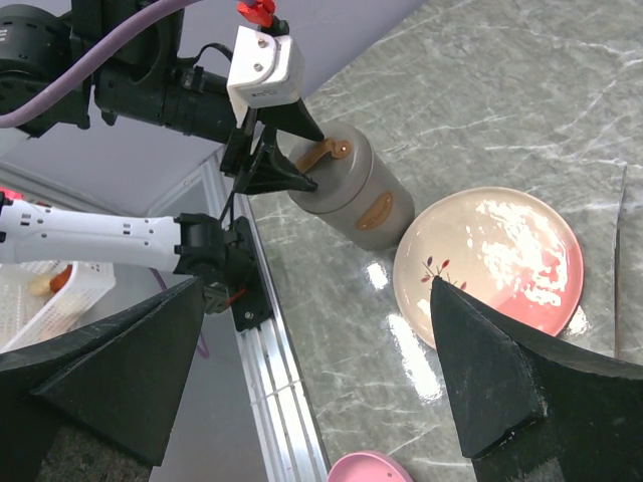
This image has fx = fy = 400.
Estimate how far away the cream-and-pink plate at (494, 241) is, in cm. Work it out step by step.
Real span: about 20.8 cm
Edges: (394, 273), (581, 255)
Apparent span = sqrt((581 - 394)^2 + (273 - 255)^2) = 188 px
Depth = focal length * real span / apparent span = 400 * 20.8 / 188 = 44.3 cm
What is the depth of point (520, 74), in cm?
52.8
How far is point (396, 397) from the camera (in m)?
0.470
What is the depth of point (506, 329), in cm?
9.4
